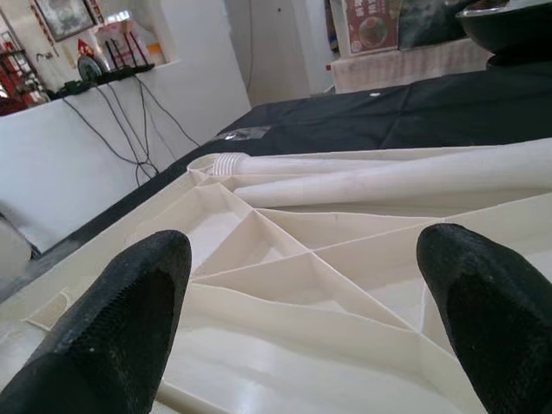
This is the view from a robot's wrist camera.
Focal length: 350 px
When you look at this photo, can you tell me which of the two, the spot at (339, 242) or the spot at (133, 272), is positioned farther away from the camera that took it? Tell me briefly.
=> The spot at (339, 242), it's more distant.
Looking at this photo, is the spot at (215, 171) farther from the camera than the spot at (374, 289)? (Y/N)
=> Y
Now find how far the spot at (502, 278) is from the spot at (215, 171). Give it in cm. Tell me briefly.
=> Around 39.9 cm, point to point.
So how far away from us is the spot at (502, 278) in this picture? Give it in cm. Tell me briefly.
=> Looks like 6.8 cm.
